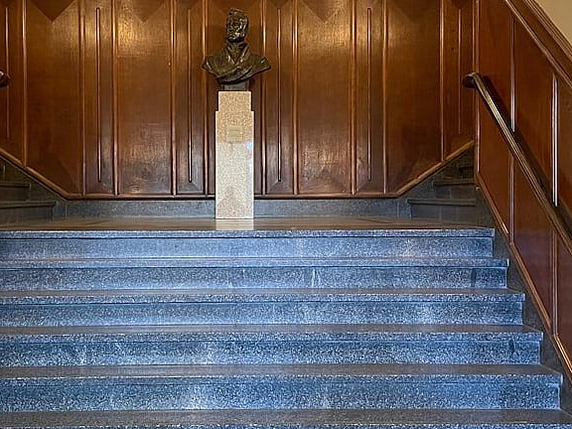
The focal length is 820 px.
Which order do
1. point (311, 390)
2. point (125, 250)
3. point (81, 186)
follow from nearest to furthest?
point (311, 390)
point (125, 250)
point (81, 186)

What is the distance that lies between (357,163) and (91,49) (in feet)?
7.72

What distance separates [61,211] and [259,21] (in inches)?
88.0

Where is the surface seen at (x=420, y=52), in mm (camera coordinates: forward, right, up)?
(6821, 1102, 1335)

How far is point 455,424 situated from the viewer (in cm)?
324

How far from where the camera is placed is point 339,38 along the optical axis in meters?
6.80

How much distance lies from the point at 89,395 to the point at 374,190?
12.9 feet

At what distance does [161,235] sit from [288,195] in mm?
2579

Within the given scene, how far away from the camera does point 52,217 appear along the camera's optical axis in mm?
6099

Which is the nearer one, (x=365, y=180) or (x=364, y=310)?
(x=364, y=310)

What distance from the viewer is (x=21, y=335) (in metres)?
3.56

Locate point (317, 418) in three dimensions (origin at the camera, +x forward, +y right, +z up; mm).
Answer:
(3273, 122, -809)

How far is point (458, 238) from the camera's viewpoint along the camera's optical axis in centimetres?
442

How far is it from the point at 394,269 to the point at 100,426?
1.69 meters

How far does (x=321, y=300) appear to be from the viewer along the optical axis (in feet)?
12.7

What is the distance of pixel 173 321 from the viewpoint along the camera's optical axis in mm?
3808

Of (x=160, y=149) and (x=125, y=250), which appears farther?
(x=160, y=149)

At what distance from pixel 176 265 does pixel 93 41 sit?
315 centimetres

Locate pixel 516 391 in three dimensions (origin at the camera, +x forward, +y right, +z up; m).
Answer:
(3.49, 0.96, -0.74)

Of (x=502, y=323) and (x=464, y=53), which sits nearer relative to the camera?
(x=502, y=323)

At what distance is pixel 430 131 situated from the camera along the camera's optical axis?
6824mm

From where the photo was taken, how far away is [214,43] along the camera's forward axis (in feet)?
21.9

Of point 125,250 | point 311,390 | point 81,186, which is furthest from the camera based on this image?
point 81,186
